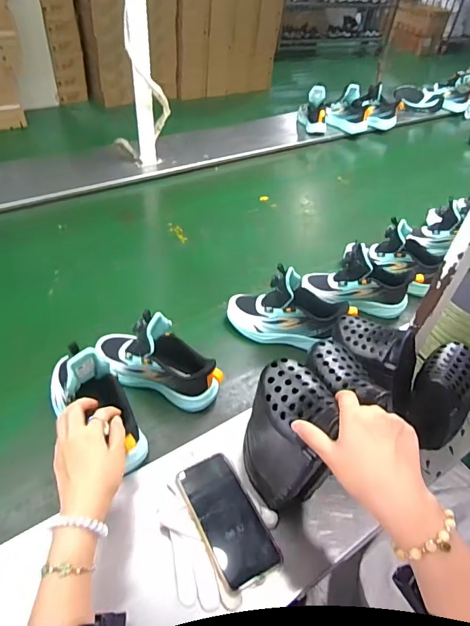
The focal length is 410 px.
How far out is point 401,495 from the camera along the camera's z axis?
351 mm

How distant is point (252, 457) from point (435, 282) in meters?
0.338

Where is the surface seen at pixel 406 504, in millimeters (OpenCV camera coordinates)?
(145, 162, 349)

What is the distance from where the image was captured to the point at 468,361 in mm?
581

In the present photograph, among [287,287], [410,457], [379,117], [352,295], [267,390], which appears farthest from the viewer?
[379,117]

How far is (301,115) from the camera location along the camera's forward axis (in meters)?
1.485

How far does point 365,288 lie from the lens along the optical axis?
812 mm

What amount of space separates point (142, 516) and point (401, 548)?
0.326 m

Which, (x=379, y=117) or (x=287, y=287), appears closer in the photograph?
(x=287, y=287)

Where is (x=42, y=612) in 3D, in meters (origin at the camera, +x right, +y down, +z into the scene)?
(-0.175, 0.272, 0.375)

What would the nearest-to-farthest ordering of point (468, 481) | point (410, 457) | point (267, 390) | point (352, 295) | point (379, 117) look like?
point (410, 457), point (267, 390), point (352, 295), point (468, 481), point (379, 117)

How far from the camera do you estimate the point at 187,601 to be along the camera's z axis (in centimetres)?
46.4

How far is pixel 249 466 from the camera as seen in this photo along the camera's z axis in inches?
22.46

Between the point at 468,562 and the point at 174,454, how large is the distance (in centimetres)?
37.2

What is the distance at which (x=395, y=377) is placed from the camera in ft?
1.904

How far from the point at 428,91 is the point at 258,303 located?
1.549 meters

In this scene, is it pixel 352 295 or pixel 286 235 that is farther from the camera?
pixel 286 235

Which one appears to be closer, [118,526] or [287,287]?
[118,526]

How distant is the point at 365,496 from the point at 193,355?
0.354 meters

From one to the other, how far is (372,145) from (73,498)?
1.600 m

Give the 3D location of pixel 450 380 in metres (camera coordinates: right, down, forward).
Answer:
(0.289, 0.090, 0.553)

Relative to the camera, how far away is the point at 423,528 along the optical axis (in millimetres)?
342

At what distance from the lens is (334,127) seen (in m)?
1.504
